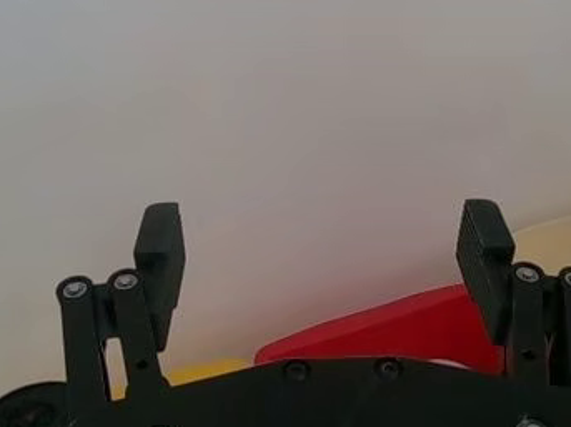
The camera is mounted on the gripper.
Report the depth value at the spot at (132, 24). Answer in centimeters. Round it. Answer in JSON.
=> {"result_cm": 36}
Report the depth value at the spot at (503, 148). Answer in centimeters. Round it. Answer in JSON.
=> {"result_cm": 51}
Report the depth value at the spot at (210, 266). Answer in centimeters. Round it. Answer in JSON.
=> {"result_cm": 47}
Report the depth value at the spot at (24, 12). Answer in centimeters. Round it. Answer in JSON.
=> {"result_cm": 34}
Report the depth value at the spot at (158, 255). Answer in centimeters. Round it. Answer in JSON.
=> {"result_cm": 16}
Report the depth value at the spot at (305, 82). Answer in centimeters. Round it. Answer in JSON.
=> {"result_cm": 42}
